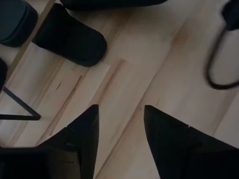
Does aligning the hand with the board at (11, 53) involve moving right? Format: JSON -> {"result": false}
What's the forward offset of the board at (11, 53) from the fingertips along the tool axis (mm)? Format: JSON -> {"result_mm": 169}
